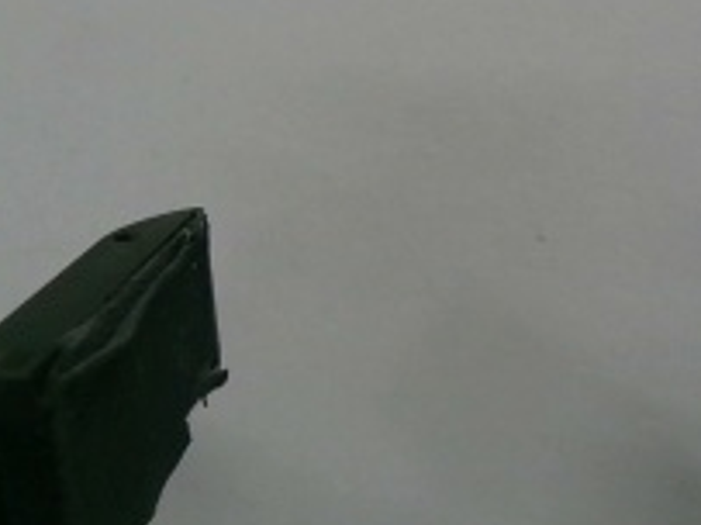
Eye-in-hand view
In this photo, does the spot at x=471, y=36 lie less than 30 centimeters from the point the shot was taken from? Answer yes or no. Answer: Yes.
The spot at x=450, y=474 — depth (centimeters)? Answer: The spot at x=450, y=474 sits about 12.6 centimeters away.
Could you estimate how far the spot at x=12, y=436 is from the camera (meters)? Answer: It's roughly 0.067 meters from the lens.
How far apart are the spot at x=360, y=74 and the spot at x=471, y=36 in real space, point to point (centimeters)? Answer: approx 2.8 centimeters
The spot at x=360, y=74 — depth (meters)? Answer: 0.171 meters, roughly.
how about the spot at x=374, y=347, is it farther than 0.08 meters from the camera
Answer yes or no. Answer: Yes.
